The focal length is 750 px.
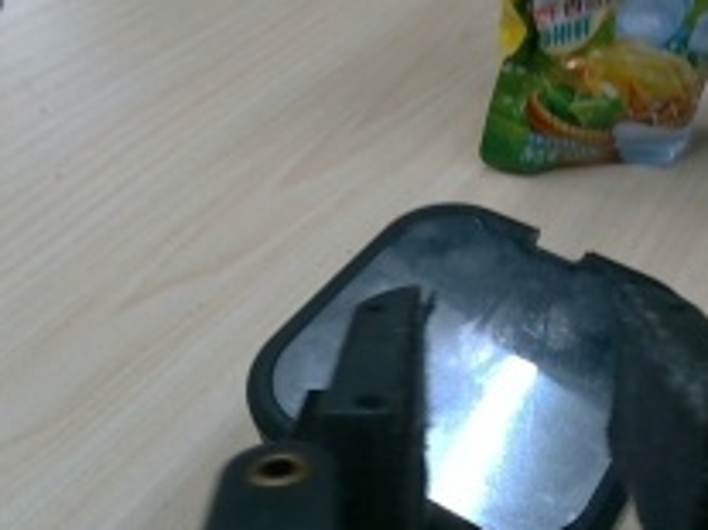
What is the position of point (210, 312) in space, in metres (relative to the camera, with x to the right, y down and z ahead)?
(-0.050, 0.017, 0.275)

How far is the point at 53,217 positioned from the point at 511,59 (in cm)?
19.5

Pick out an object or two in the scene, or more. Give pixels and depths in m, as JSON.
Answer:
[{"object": "black-rimmed lid", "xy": [490, 398], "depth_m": 0.144}]

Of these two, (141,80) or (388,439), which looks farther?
(141,80)

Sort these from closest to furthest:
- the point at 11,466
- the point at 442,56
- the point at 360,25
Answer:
the point at 11,466
the point at 442,56
the point at 360,25

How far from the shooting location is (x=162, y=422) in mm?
243

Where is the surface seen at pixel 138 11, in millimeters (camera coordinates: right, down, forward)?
(-117, -141, 441)

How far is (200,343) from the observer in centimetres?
26.5

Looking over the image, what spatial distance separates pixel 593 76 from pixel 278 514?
0.259 meters

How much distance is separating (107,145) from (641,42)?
23.3 cm

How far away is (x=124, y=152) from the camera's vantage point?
0.347 metres

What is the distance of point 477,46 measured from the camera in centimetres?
39.4

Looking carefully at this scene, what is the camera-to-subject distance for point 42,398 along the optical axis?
0.833ft

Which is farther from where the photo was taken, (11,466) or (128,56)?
(128,56)

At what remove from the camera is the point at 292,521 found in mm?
63

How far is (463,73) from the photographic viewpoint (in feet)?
1.235

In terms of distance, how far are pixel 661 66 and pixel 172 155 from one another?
0.210m

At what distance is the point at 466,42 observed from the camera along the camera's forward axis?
0.396 m
